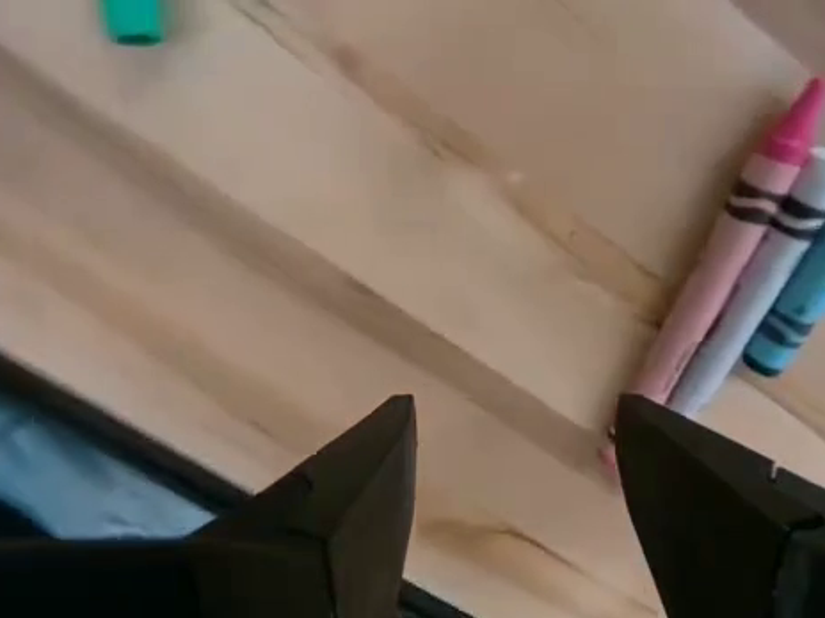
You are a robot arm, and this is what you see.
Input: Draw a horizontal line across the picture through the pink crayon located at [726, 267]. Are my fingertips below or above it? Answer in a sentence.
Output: The fingertips appear below the pink crayon located at [726, 267] in the picture.
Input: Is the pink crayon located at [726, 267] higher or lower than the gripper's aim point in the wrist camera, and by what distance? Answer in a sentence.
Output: For the arm to point straight at the pink crayon located at [726, 267], its up/down shift in the gripper's own frame is 2.5 cm up.
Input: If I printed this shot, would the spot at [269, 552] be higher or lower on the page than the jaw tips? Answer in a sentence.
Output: In the shot, the spot at [269, 552] appears lower than the jaw tips.
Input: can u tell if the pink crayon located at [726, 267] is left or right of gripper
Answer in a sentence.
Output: Relative to the end effector, the pink crayon located at [726, 267] falls on the right.
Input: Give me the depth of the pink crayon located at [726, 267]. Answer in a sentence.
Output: The distance between the lens and the pink crayon located at [726, 267] is 11.4 cm.
